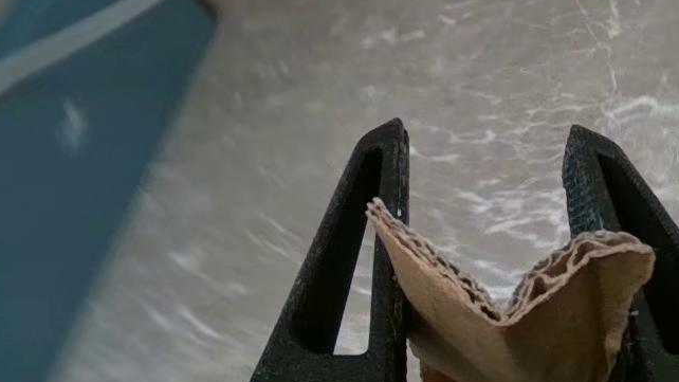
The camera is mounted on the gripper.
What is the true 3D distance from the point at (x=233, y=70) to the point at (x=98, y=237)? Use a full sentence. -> The point at (x=233, y=70) and the point at (x=98, y=237) are 9.5 in apart.
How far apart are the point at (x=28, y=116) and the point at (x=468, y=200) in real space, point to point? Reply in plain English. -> Straight-line distance, the point at (x=28, y=116) to the point at (x=468, y=200): 17.9 in.
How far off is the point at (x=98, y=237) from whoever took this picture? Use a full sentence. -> From the viewpoint of this photo, the point at (x=98, y=237) is 29.2 in away.
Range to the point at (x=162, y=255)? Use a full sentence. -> The depth of the point at (x=162, y=255) is 26.9 in.
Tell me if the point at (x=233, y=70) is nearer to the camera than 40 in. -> yes
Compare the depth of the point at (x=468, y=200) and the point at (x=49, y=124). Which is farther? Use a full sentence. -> Of the point at (x=468, y=200) and the point at (x=49, y=124), the one with the larger depth is the point at (x=49, y=124).
